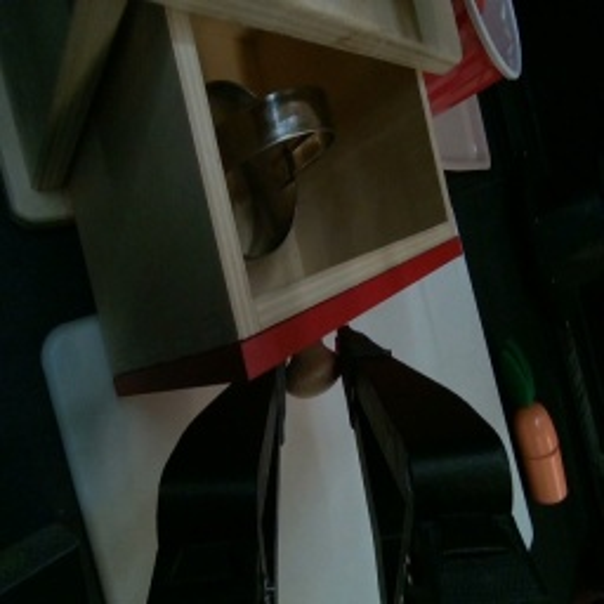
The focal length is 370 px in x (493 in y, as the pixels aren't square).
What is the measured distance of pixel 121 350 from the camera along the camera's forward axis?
0.434 feet

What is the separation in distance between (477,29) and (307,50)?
9.3 centimetres

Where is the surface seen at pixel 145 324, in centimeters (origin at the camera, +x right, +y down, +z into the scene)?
(-4.9, 0.5, 11.5)

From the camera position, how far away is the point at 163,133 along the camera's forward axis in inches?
3.52

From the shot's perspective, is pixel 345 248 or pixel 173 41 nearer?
pixel 173 41

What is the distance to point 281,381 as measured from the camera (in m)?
0.119

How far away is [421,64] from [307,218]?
81 mm

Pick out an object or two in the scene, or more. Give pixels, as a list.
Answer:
- round metal cutter (274,147)

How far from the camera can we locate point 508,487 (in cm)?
7.2

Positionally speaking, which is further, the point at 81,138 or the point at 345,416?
the point at 345,416

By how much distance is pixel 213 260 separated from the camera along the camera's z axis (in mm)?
84

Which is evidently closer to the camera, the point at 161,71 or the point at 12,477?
the point at 161,71

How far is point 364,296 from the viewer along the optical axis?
11.7cm

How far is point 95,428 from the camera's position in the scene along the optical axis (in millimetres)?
137

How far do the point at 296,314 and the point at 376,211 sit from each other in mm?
97

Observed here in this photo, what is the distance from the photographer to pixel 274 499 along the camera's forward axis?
10.9 centimetres

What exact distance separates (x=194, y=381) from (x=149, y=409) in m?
0.065

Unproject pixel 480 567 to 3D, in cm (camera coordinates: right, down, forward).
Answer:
(3.2, 3.6, 6.6)
